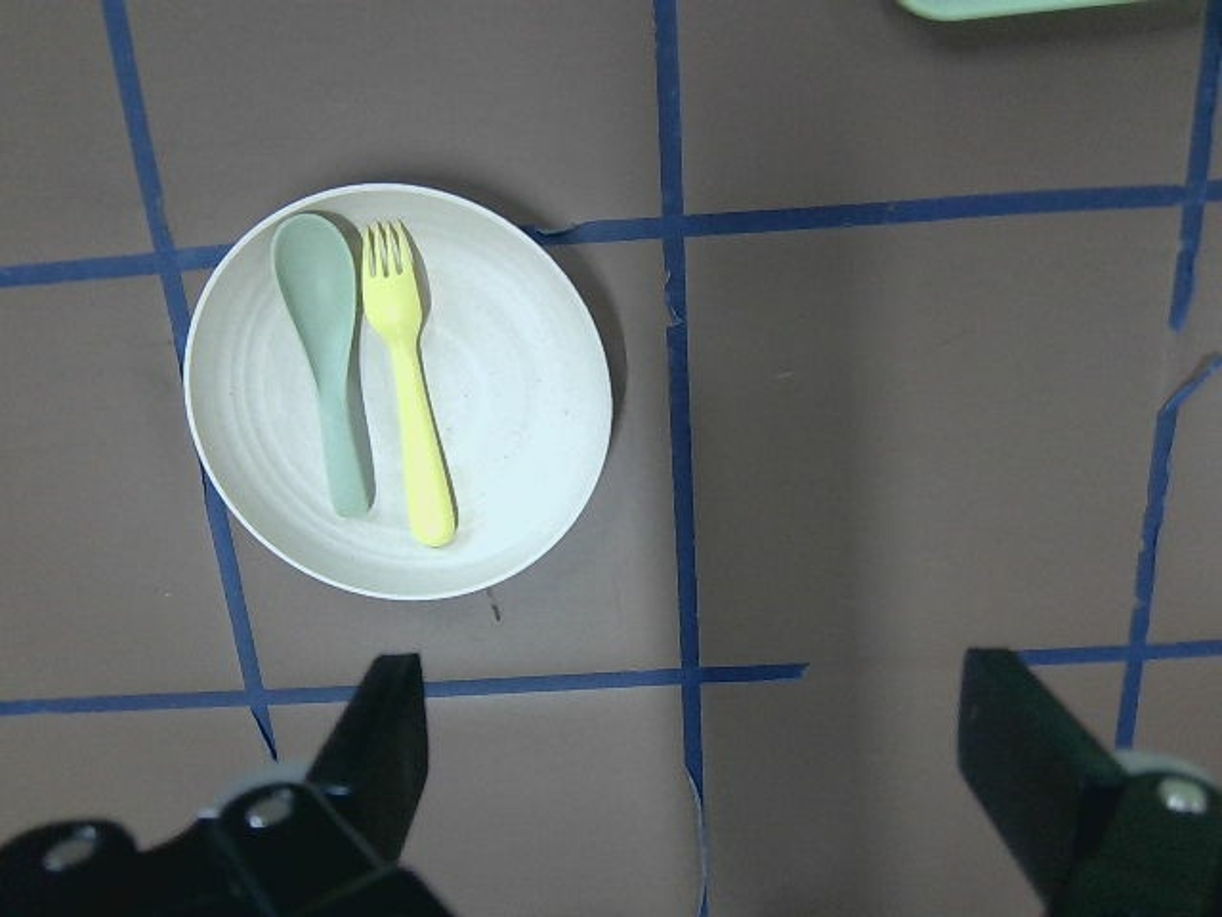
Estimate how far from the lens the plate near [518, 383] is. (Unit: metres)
Somewhere near 0.433m.
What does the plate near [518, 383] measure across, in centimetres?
Somewhere near 19.7cm.
